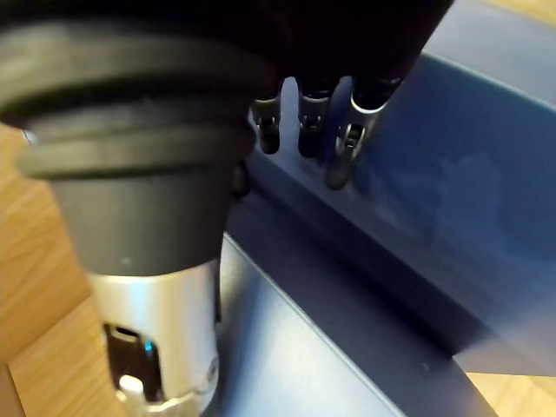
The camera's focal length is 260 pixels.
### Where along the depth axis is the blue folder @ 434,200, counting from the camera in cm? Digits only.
11.6

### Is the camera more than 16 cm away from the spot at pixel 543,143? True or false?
false

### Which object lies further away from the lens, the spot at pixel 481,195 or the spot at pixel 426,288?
spot at pixel 426,288

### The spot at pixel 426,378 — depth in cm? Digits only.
13.6

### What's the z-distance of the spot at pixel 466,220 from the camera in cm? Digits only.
11.2

